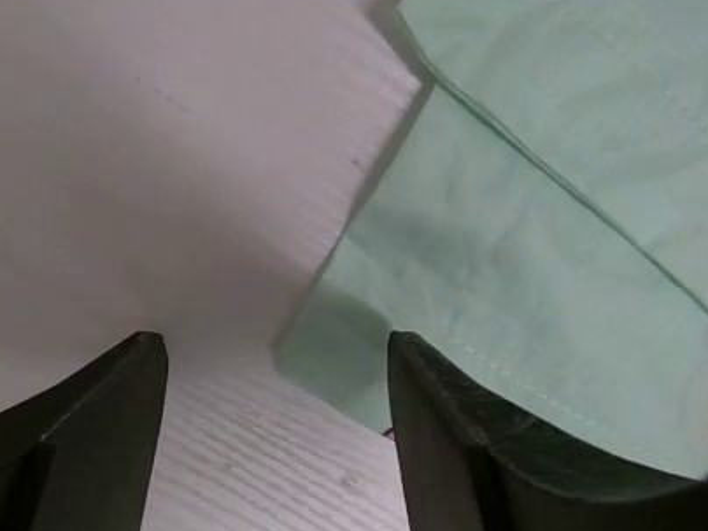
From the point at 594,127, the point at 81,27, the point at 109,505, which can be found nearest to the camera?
the point at 109,505

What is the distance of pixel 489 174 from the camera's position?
149 millimetres

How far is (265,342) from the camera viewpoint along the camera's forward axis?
152mm

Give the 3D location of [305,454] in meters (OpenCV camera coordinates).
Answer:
(-0.012, 0.045, 0.161)

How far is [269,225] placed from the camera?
0.475 feet

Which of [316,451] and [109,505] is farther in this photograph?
[316,451]

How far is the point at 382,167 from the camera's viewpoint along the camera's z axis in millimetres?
145

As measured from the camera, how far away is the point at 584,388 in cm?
16.7

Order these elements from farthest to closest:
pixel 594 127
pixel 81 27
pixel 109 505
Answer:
pixel 594 127, pixel 81 27, pixel 109 505

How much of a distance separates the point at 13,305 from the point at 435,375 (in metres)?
0.091

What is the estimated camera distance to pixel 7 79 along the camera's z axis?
12.9cm

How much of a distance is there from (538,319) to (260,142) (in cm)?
7.5

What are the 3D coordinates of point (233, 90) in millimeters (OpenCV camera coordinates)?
(-24, -35, 136)

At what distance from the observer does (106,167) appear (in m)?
0.136

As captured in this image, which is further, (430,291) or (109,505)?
(430,291)

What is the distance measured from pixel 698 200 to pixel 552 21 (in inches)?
2.06

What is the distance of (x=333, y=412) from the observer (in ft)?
0.522

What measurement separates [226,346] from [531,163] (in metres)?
0.077

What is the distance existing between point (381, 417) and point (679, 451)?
0.250 feet

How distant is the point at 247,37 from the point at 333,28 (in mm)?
17

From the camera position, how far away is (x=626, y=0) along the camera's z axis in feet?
0.469

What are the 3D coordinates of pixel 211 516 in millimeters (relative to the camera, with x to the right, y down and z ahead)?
(-34, 60, 162)

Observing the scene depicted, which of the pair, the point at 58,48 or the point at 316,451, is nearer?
the point at 58,48
